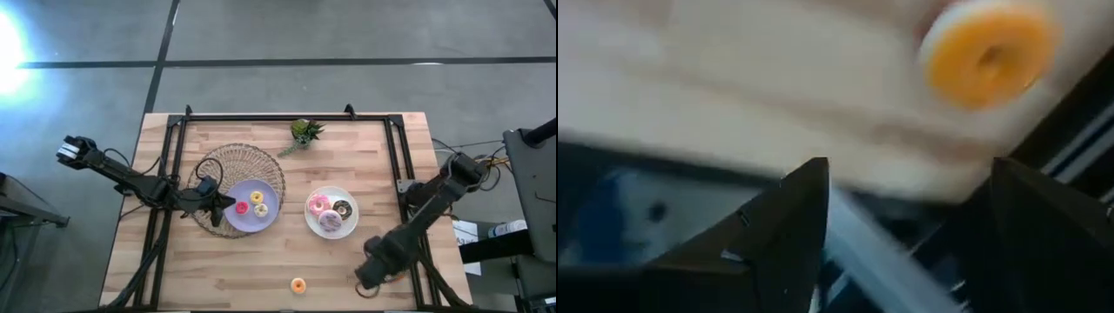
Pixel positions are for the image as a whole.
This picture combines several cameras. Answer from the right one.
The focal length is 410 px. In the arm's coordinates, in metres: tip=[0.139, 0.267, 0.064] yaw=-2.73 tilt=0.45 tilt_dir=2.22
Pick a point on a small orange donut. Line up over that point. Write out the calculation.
Small orange donut: at (986, 46)
Where the gripper would land: (885, 18)
Error right in the image: about 0.039 m
Error up in the image: about -0.008 m
Image right, in the arm's axes = (cos(yaw), sin(yaw)) = (cos(-2.73), sin(-2.73)) = (-0.916, -0.400)
Image up, in the arm's axes = (-sin(yaw), cos(yaw)) = (0.400, -0.916)
Move = error right * image right + error up * image up = 0.039 * (-0.916, -0.400) + (-0.008) * (0.400, -0.916) = (-0.039, -0.008) m
Goal = tip + move = (0.139, 0.267) + (-0.039, -0.008) = (0.100, 0.259) m
Distance to move = sqrt((-0.039)^2 + (-0.008)^2) = 0.040 m
Lined up already (within 0.02 m)? 0.040 >= 0.02, so no
